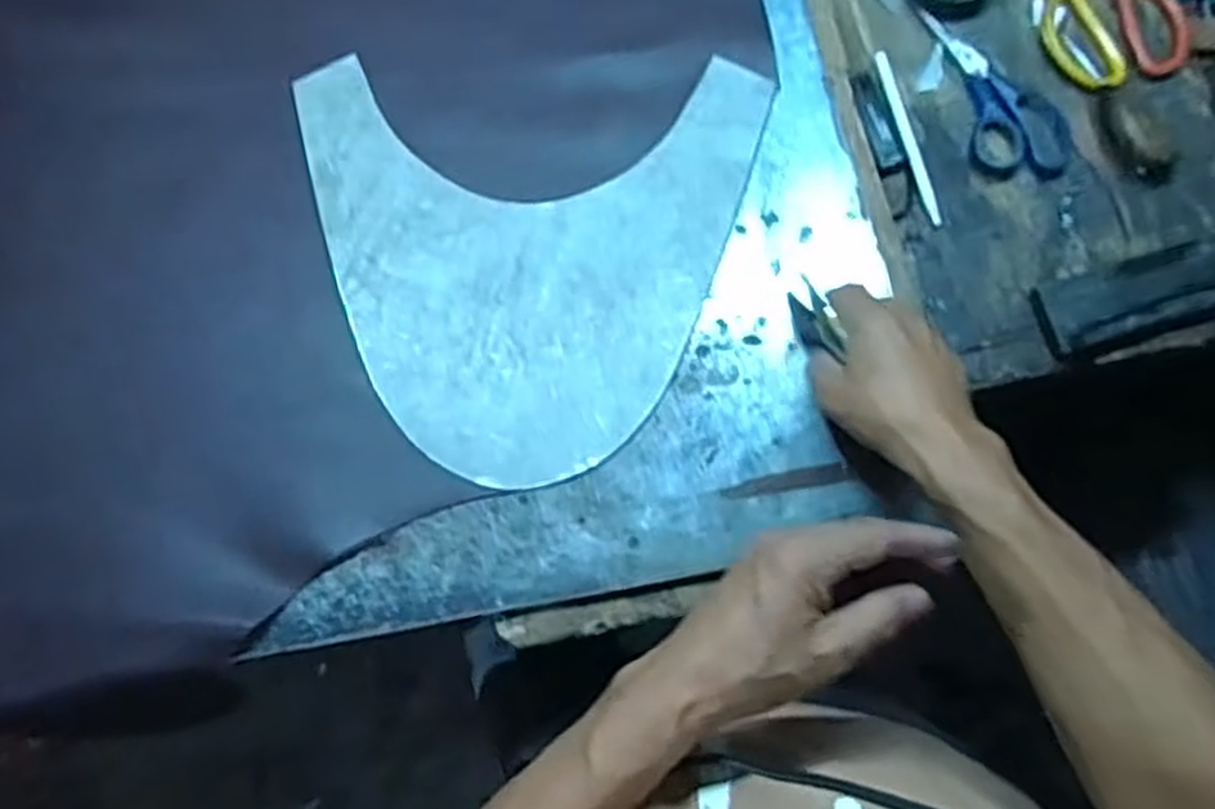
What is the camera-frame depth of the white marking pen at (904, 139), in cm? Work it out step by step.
Opposite edges: (877, 51), (936, 228)
Actual span parallel to the image plane ~ 13.9 cm
Apparent span = sqrt((936 - 877)**2 + (228 - 51)**2) = 187 px
Focal length ~ 910 px
Depth = focal length * actual span / apparent span = 910 * 13.9 / 187 = 67.6 cm
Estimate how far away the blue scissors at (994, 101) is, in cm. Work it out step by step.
Opposite edges: (931, 13), (992, 179)
Actual span parallel to the image plane ~ 13.2 cm
Apparent span = sqrt((992 - 931)**2 + (179 - 13)**2) = 177 px
Depth = focal length * actual span / apparent span = 910 * 13.2 / 177 = 67.9 cm
